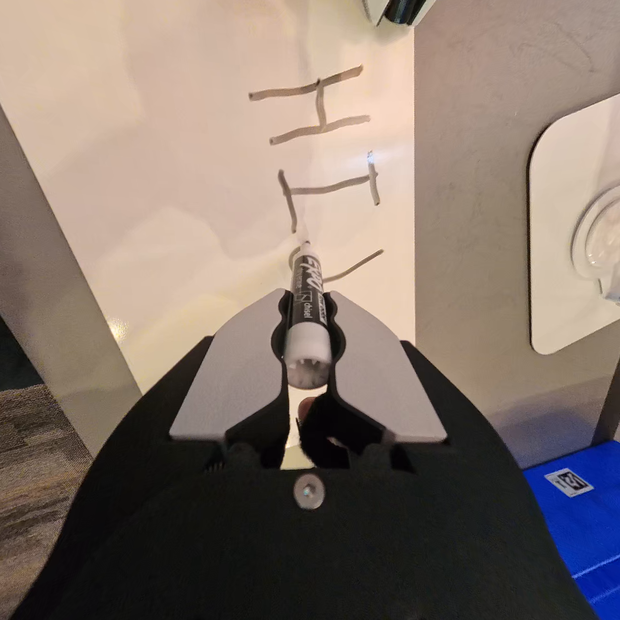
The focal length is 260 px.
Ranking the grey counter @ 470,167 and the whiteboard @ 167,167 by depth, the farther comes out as the grey counter.
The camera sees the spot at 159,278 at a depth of 17.1cm.
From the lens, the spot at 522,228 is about 23.0cm away.
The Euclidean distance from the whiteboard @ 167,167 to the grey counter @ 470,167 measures 21.4cm.
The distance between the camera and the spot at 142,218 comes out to 15.8cm.
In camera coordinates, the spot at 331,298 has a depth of 11.9cm.
